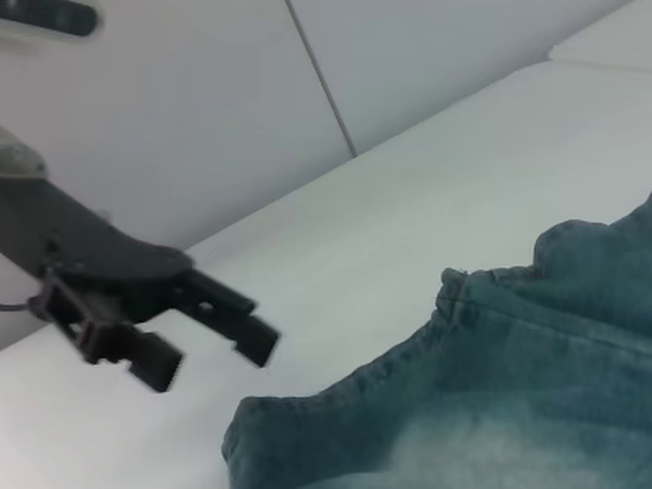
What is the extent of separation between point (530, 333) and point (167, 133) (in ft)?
1.478

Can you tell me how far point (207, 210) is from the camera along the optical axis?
87.4cm

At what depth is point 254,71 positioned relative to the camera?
0.848 metres

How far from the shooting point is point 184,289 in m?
0.481

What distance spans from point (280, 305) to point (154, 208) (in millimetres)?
230

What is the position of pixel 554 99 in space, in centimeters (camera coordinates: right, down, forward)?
(18.9, -12.0, 81.0)

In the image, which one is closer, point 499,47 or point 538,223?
point 538,223

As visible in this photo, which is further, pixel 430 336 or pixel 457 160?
pixel 457 160

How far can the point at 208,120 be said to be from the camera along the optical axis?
84.8 centimetres

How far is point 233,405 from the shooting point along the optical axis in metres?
0.574

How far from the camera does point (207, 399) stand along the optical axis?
1.951 feet

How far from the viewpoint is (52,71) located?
79.4 centimetres

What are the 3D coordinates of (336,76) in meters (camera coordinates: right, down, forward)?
(0.009, -0.149, 0.874)

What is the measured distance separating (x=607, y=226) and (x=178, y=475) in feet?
0.904

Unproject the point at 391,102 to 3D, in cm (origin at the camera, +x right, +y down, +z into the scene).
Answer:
(6.0, -13.0, 89.9)

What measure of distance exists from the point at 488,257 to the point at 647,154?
0.133 meters

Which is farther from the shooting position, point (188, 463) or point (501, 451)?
point (188, 463)

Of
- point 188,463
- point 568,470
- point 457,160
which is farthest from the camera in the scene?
point 457,160

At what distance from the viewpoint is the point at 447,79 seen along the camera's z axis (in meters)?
0.911

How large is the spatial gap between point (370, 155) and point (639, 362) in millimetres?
497

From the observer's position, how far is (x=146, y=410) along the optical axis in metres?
0.619

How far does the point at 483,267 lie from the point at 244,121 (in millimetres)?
334

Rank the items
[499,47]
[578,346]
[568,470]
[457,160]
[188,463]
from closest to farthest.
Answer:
[568,470], [578,346], [188,463], [457,160], [499,47]
